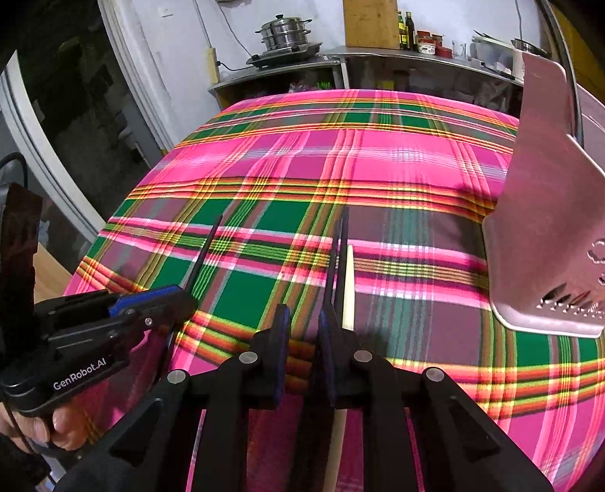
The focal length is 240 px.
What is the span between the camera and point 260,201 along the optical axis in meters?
0.213

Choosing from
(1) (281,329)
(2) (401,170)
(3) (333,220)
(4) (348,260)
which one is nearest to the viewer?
(1) (281,329)

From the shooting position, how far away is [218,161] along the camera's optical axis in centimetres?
28.5

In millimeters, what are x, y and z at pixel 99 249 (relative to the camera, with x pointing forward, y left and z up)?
(237, 282, -2)

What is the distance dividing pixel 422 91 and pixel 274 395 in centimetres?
151.5

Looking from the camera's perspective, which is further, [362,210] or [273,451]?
[362,210]

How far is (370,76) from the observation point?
1.048 meters

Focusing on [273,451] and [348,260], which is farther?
[348,260]

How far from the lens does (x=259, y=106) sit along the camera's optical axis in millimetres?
427

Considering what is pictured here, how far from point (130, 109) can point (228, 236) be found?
190.9cm

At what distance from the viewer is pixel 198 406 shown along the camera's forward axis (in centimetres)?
6.1

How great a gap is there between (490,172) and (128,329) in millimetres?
327

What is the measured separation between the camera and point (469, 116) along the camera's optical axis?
278 mm

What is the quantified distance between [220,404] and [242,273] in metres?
0.115

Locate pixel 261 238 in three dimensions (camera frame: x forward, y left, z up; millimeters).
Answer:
(182, 32, 6)

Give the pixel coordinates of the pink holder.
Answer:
(548,234)

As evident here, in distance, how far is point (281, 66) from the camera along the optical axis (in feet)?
2.938

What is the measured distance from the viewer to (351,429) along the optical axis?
90 mm
